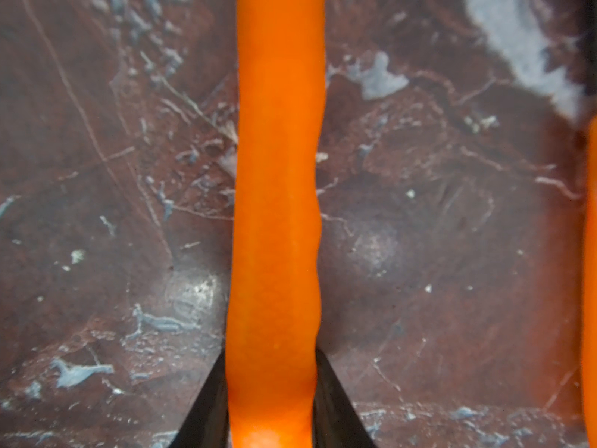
is pixel [458, 416] closer than 9 centimeters to the camera
(Y/N) -> N
What's the distance to pixel [452, 388] from the camera position? Use cm. A rough figure will do. -> It's about 11 centimeters away.
Pixel [427, 279] from pixel [452, 388], distance? Use cm. A rough figure will do. -> Around 5 centimeters.
Which of pixel [178, 403] and pixel [371, 89] is at the greater distance from the camera? -> That's pixel [178, 403].
Pixel [506, 81] is how far from the camera? Use cm. A rough figure will do. -> It's roughly 7 centimeters from the lens.
I want to know how far pixel [178, 403] is from pixel [452, 52]. Use cm. A rough figure will do. -> Looks like 14 centimeters.
Does pixel [427, 279] appear closer to the camera than pixel [452, 52] in this picture? (Y/N) -> N
